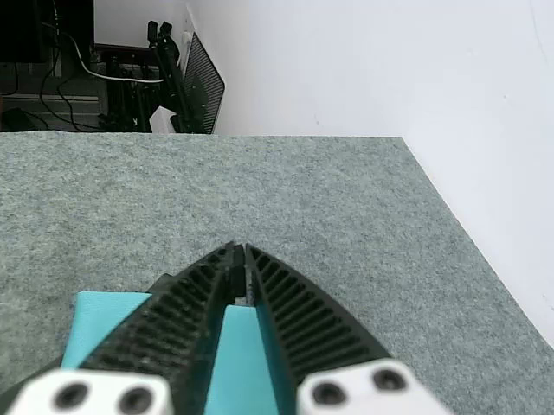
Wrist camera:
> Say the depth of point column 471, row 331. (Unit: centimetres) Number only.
32.8
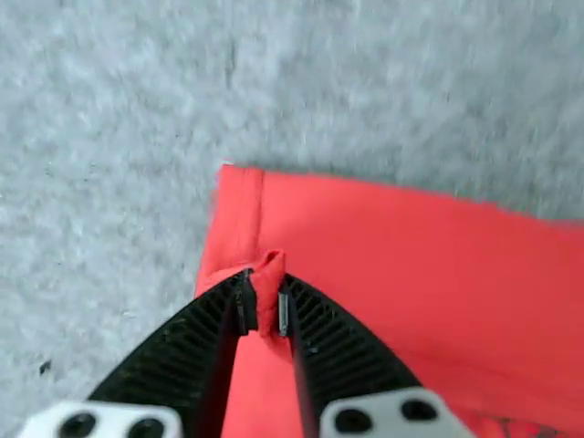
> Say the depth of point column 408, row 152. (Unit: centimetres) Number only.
18.7
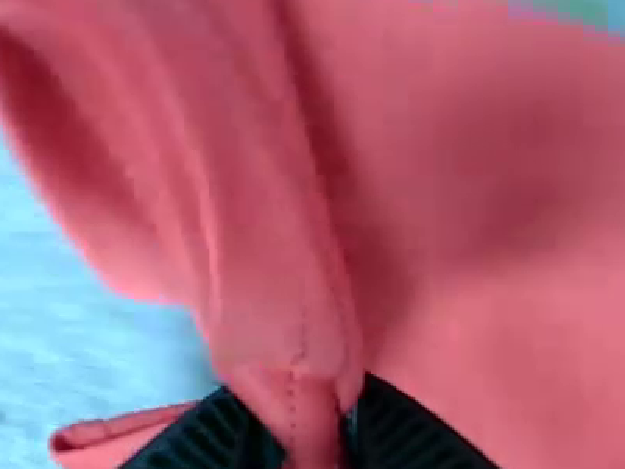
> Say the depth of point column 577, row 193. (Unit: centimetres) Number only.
12.3
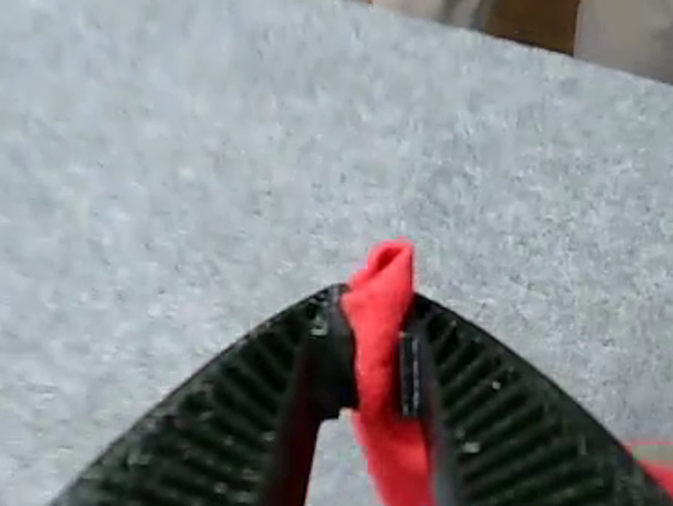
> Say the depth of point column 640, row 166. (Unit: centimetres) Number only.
46.1
